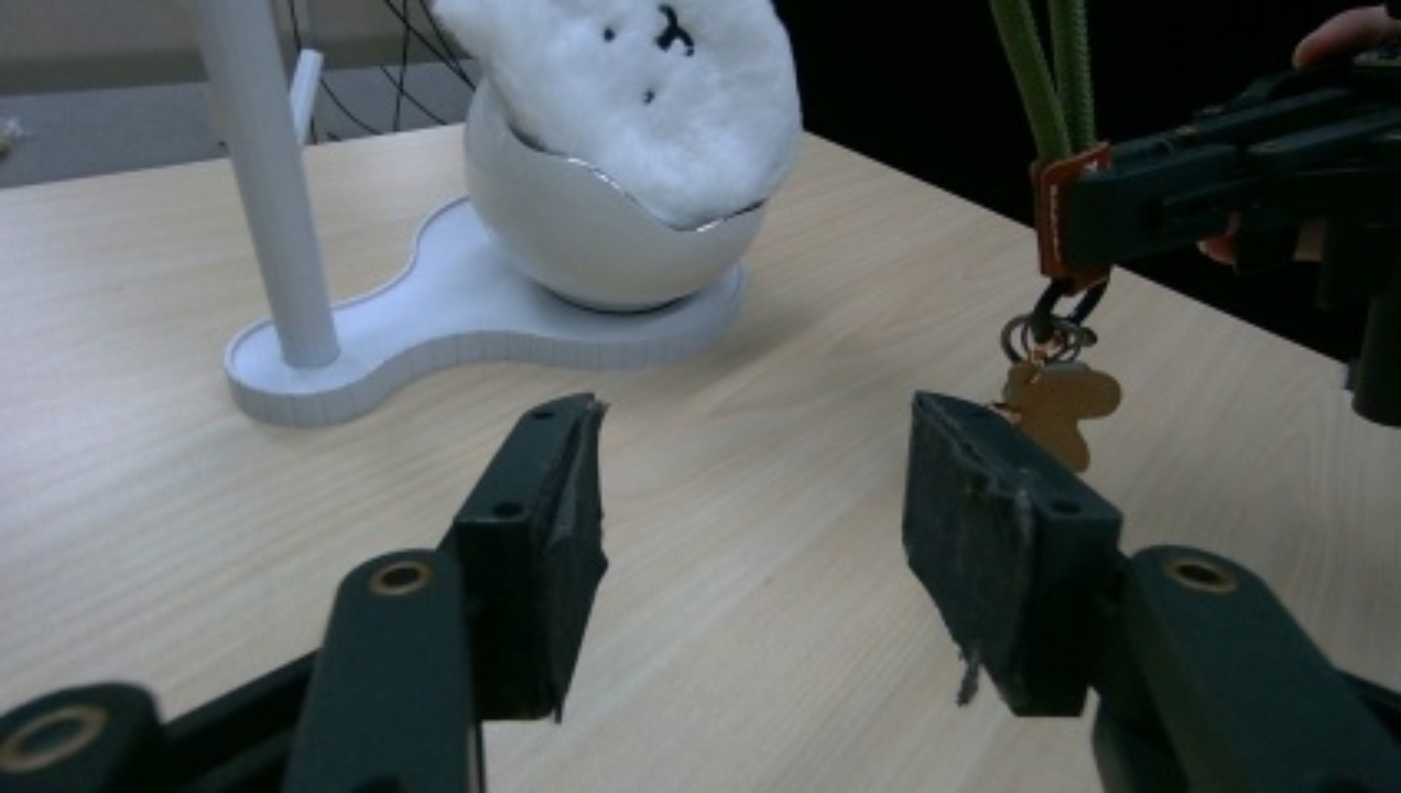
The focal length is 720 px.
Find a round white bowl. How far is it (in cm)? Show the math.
Pixel: (576, 232)
Opposite edges: (468, 164), (719, 275)
Size in pixels = √((719 - 468)² + (275 - 164)²) = 274 px
Physical size ≈ 11.2 cm
Distance = focal length · physical size / size in pixels = 720 · 11.2 / 274 = 29.4 cm
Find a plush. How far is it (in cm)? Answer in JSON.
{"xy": [645, 84], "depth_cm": 28.9}
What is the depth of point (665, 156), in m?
0.288
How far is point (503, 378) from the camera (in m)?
0.303
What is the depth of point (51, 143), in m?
1.717
